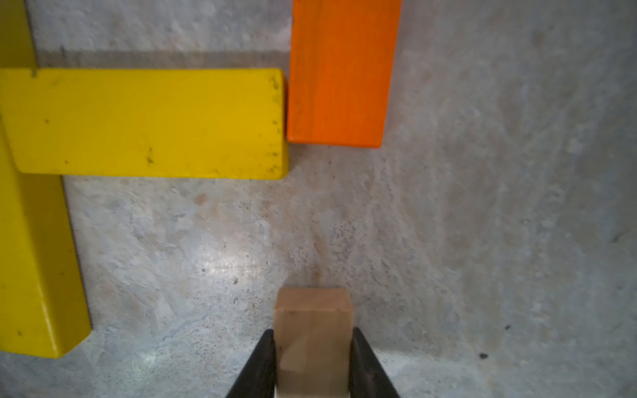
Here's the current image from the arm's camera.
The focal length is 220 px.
Along where the gripper points, the separation between its tips and the orange block at pixel (343, 32) is 1.3 centimeters.
For alignment with the yellow bar at pixel (100, 122), the direction of travel is left.
In the wrist view, the vertical jog that puts the tool tip in line with the yellow bar at pixel (100, 122) is 8.0 centimeters up.
In the gripper's forward direction, the gap from the tips to the yellow bar at pixel (100, 122) measures 1.2 centimeters.
